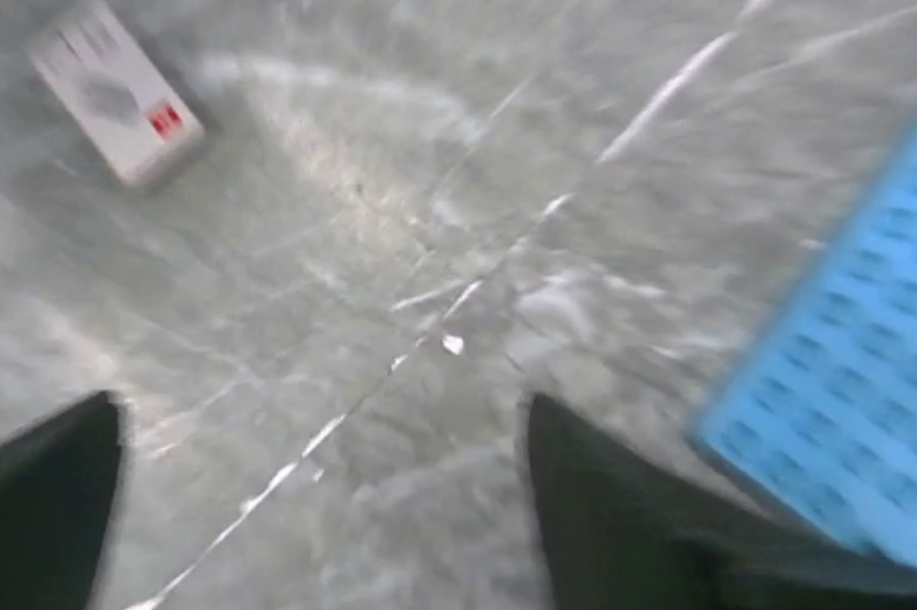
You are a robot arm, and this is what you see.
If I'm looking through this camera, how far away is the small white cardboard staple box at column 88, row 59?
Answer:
Around 10.4 in.
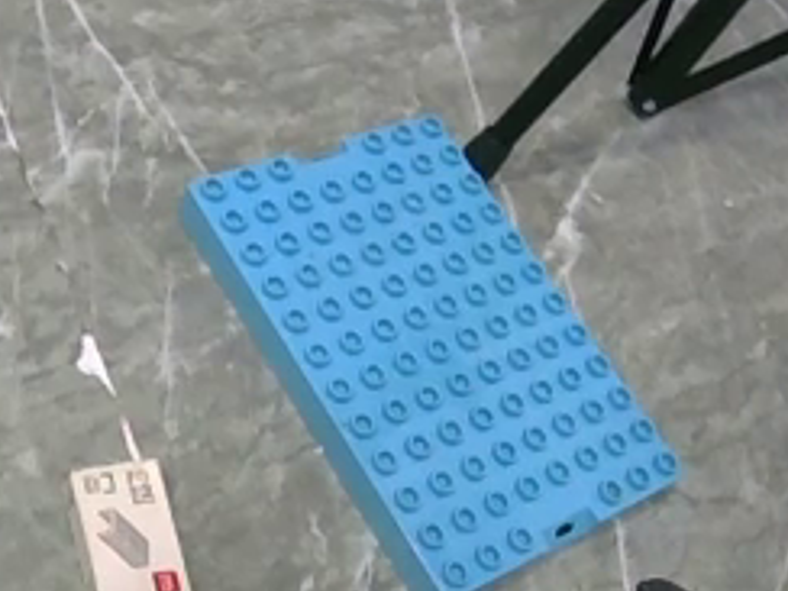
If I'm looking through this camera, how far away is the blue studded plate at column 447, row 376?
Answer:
Around 19.2 in.
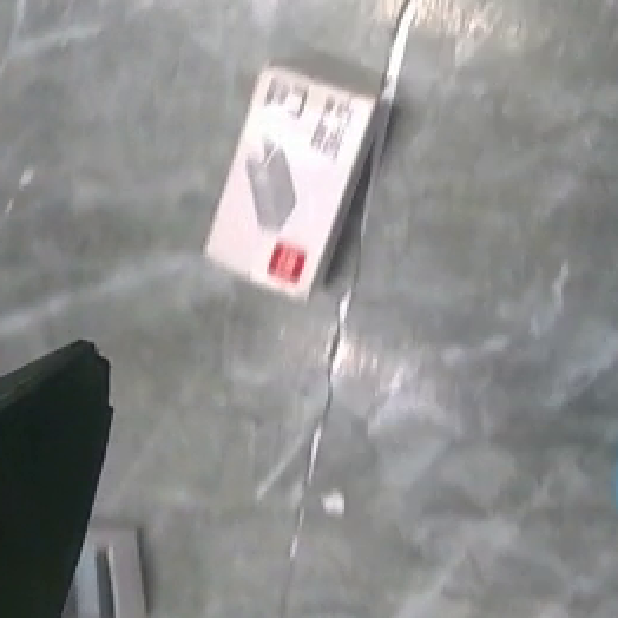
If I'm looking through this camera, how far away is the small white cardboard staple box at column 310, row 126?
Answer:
Around 9.0 in.
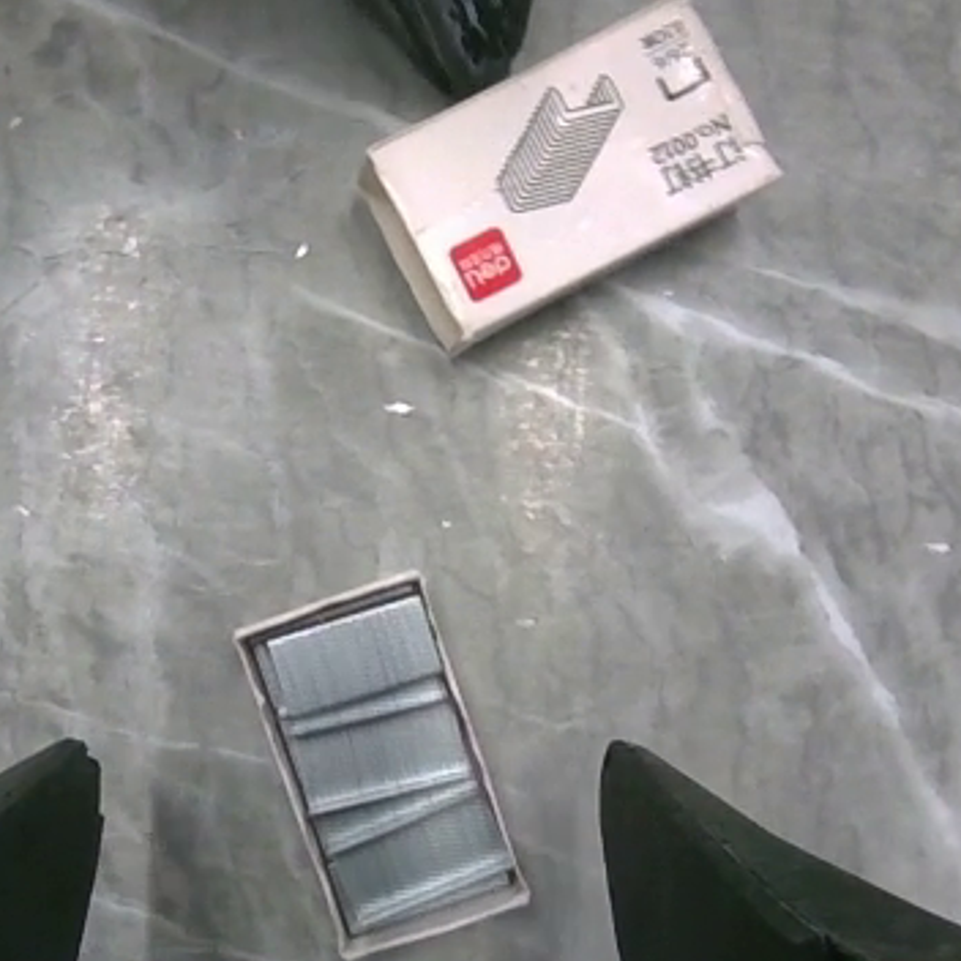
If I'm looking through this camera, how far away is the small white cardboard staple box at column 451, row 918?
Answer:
Around 6.9 in.
